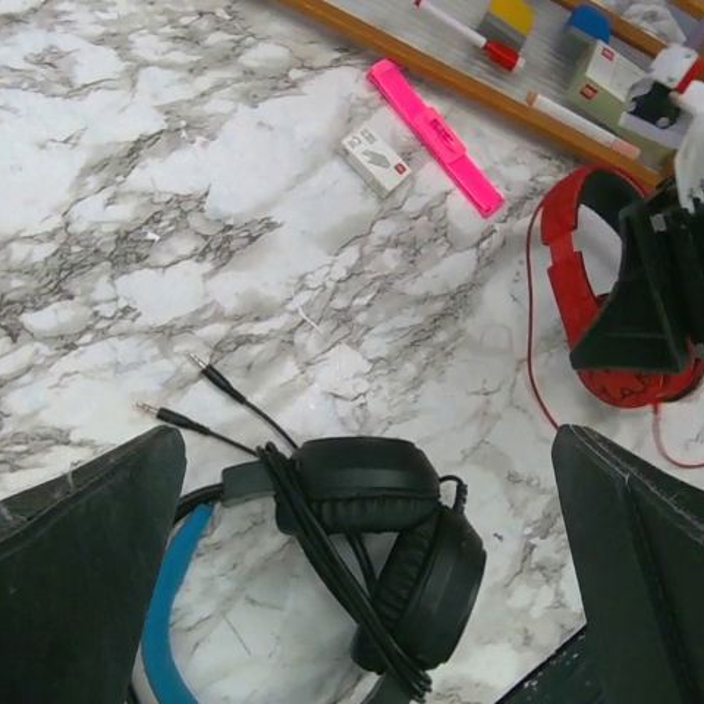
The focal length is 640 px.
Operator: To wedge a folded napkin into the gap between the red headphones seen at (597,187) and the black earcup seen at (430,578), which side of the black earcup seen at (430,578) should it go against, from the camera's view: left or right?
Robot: Right.
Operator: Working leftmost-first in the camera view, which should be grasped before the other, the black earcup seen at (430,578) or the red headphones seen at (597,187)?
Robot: The black earcup.
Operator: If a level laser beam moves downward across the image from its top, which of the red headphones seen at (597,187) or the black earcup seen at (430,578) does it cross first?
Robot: The red headphones.
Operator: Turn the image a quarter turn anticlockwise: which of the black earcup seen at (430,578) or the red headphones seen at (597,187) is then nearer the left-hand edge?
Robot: The red headphones.
